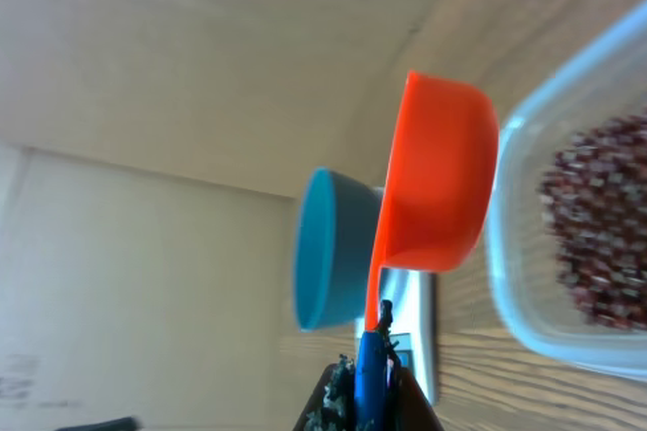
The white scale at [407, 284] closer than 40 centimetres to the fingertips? Yes.
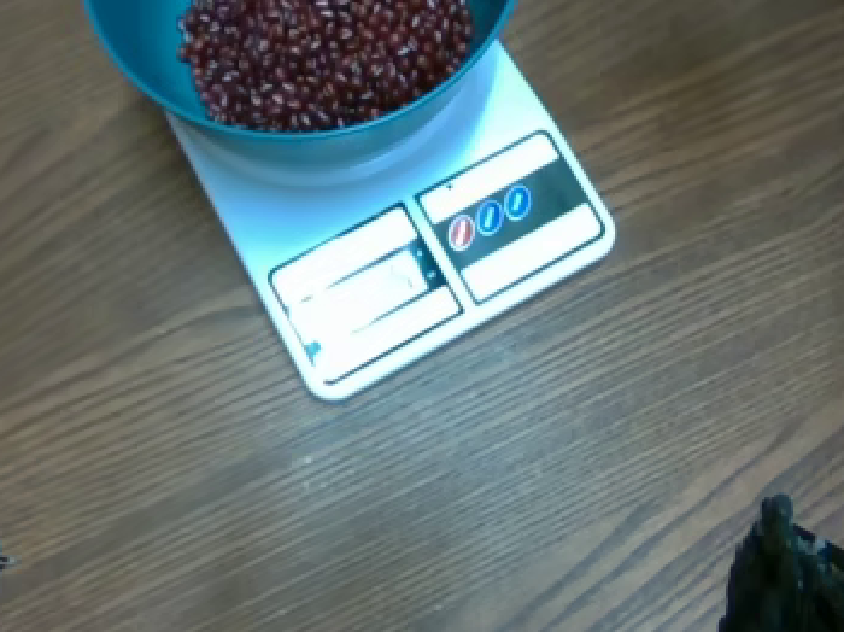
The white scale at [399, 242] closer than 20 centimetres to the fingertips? No.
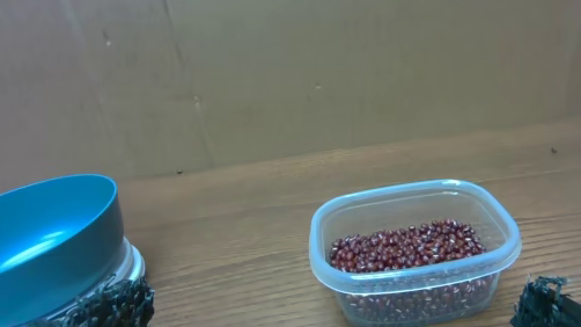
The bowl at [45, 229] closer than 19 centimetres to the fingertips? No.
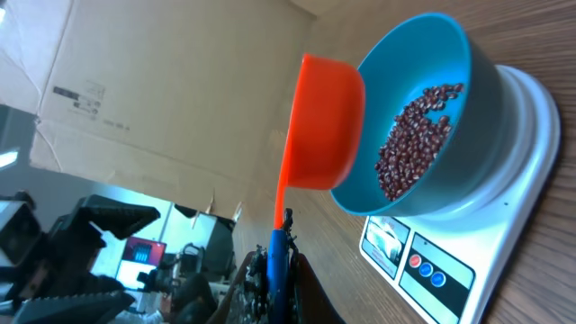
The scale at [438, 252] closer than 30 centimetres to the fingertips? Yes.
